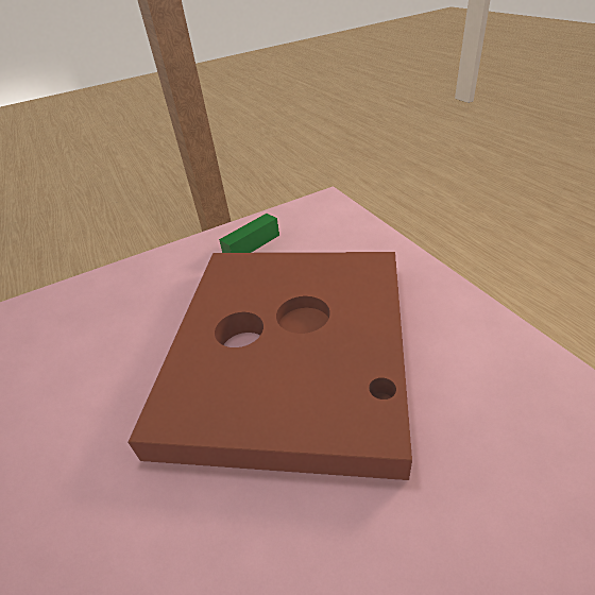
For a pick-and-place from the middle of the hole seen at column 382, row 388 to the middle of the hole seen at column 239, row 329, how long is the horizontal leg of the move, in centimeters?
12.3cm.
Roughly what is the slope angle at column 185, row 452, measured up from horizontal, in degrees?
90°.
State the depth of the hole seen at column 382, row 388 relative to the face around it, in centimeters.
1.7cm.
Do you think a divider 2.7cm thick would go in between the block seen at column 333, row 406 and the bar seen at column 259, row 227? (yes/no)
No.
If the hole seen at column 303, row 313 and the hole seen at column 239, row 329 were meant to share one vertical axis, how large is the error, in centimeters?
5.3cm.
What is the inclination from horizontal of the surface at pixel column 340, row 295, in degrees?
0°.
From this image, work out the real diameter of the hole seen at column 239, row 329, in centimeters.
3.9cm.
